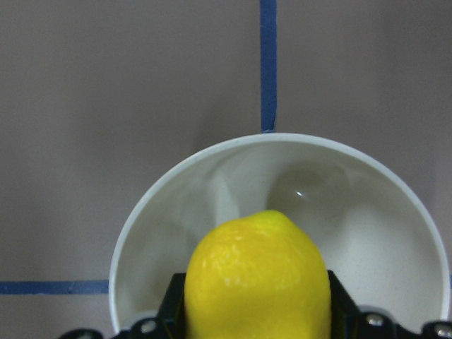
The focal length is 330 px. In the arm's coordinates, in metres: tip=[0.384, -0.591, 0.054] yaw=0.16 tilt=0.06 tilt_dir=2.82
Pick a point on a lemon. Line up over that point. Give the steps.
Lemon: pixel (258, 282)
Going straight down, the gripper lands at: (251, 287)
Gap right in the image ≈ 0.003 m
Gap up in the image ≈ 0.013 m
Image right, in the arm's axes = (cos(yaw), sin(yaw)) = (cos(0.16), sin(0.16)) = (0.987, 0.159)
Image up, in the arm's axes = (-sin(yaw), cos(yaw)) = (-0.159, 0.987)
Move = gap right × image right + gap up × image up = 0.003 × (0.987, 0.159) + 0.013 × (-0.159, 0.987) = (0.001, 0.013) m
New position = tip + move = (0.384, -0.591) + (0.001, 0.013) = (0.385, -0.578) m
Length of the move = √(0.001² + 0.013²) = 0.013 m
Already lined up (within 0.02 m)? 0.013 < 0.02, so yes
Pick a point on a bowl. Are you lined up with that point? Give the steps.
Bowl: pixel (217, 183)
Going straight down, the gripper lands at: (251, 287)
Gap right in the image ≈ -0.020 m
Gap up in the image ≈ 0.045 m
Image right, in the arm's axes = (cos(yaw), sin(yaw)) = (cos(0.16), sin(0.16)) = (0.987, 0.159)
Image up, in the arm's axes = (-sin(yaw), cos(yaw)) = (-0.159, 0.987)
Move = gap right × image right + gap up × image up = -0.020 × (0.987, 0.159) + 0.045 × (-0.159, 0.987) = (-0.027, 0.041) m
New position = tip + move = (0.384, -0.591) + (-0.027, 0.041) = (0.357, -0.550) m
Length of the move = √((-0.027)² + 0.041²) = 0.049 m
Lined up (within 0.02 m)? 0.049 ≥ 0.02, so no
